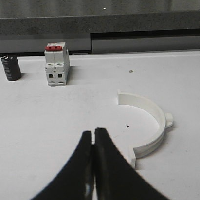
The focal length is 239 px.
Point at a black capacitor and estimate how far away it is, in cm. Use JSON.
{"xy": [11, 67], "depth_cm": 47.5}
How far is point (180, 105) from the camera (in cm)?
39.7
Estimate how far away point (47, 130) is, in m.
0.364
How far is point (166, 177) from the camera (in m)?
0.285
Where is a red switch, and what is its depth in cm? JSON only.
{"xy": [56, 64], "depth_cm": 44.9}
